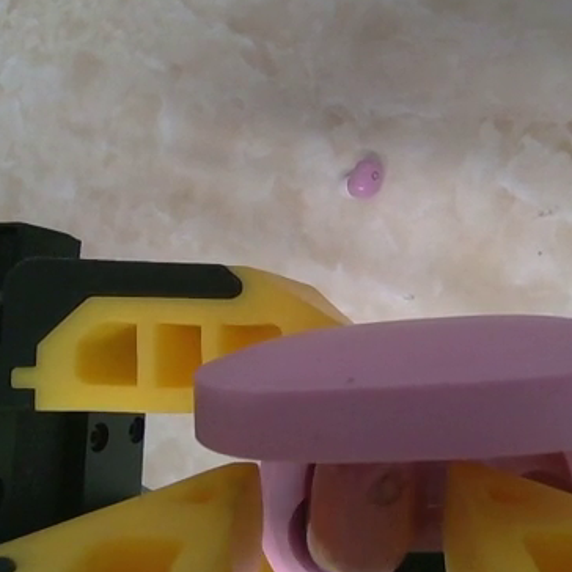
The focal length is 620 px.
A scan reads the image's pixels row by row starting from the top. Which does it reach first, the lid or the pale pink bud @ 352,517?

the lid

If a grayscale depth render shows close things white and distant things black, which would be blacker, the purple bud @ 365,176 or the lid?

the purple bud

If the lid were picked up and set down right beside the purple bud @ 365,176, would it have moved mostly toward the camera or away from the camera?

away from the camera

